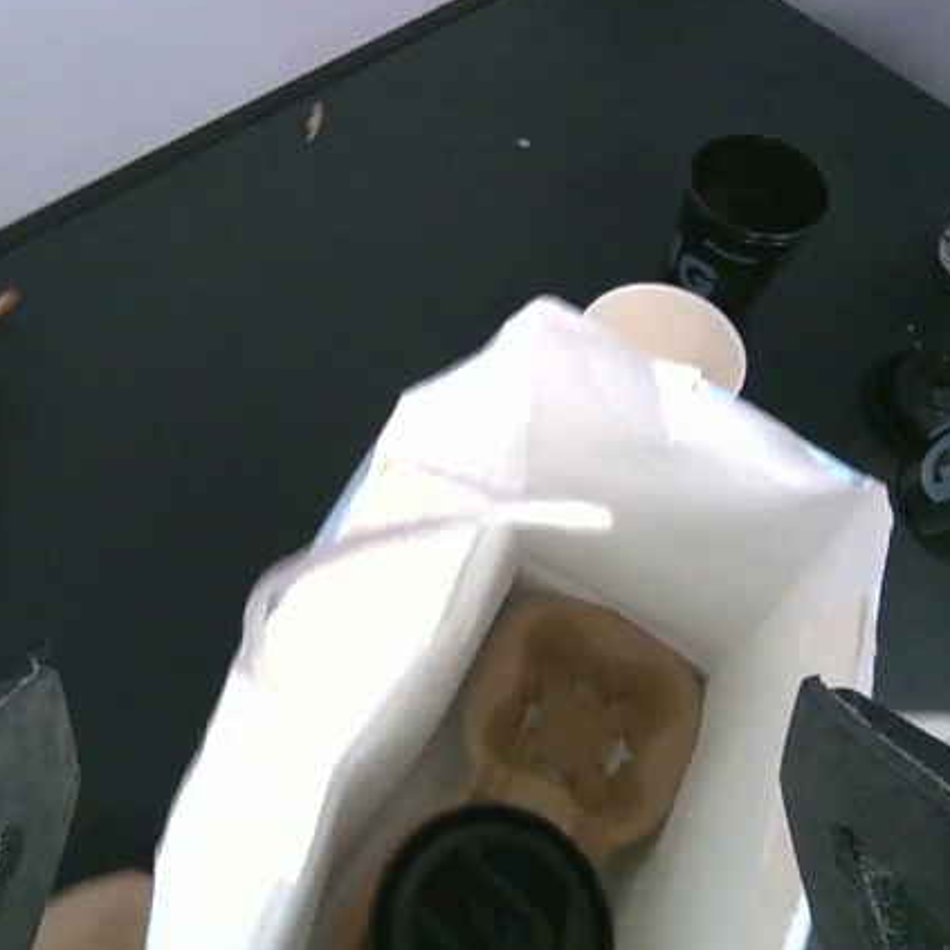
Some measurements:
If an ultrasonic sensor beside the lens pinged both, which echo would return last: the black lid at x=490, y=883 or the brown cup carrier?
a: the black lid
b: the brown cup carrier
b
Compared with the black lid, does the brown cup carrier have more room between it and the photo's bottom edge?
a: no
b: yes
b
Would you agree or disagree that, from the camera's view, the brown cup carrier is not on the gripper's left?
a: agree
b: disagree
a
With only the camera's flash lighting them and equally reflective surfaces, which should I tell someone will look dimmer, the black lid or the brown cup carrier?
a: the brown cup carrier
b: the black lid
a
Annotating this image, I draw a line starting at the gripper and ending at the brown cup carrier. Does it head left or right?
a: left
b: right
b
